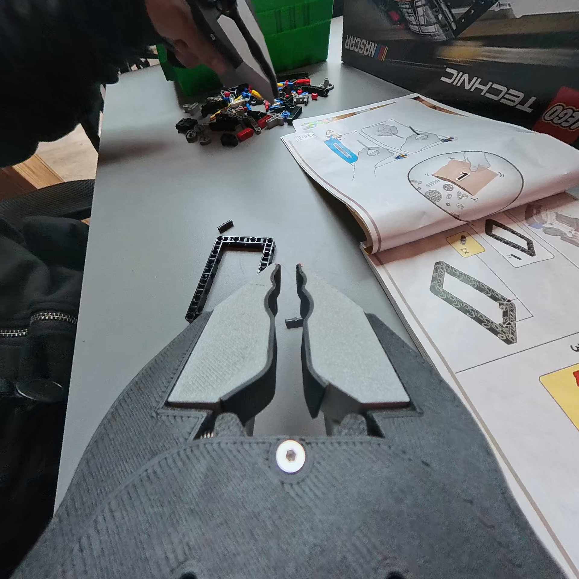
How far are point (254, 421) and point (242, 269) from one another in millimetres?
121

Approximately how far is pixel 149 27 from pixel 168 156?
132mm

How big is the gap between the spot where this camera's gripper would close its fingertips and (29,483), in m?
0.23

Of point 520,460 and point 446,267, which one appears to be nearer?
point 520,460

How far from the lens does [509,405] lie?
0.455 feet

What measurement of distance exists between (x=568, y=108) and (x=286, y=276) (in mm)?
314

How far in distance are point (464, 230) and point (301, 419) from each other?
200 millimetres

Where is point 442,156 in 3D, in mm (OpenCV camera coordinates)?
(141, -123, 224)

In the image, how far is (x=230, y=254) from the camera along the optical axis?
0.23 metres

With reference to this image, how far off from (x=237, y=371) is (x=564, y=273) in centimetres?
24.1

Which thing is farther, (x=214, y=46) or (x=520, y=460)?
(x=214, y=46)

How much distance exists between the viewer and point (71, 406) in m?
0.17

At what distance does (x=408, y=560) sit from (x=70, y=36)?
47.2 centimetres

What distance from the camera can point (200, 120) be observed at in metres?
0.38

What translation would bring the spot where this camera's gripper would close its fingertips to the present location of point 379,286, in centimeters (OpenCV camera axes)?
(7.2, 1.2, 4.1)

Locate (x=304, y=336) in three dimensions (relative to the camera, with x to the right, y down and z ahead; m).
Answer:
(0.005, 0.017, 0.089)

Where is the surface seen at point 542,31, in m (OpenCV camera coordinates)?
(0.233, -0.238, 0.224)

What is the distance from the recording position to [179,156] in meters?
0.33

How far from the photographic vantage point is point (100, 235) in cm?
26.0

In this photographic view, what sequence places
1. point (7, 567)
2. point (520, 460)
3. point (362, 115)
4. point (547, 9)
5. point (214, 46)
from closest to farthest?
point (520, 460)
point (7, 567)
point (547, 9)
point (214, 46)
point (362, 115)

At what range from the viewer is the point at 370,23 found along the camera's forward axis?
355mm

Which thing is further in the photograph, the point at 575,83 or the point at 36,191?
the point at 36,191

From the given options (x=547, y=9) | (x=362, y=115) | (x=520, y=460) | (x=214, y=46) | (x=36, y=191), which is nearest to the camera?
(x=520, y=460)

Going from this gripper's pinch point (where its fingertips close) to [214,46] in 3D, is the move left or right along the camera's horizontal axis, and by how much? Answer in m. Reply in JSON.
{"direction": "left", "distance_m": 0.087}

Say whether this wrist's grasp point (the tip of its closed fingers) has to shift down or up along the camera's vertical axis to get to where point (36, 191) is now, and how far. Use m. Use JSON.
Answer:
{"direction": "up", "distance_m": 0.136}

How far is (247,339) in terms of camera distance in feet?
0.27

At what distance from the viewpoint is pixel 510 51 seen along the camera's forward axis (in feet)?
0.81
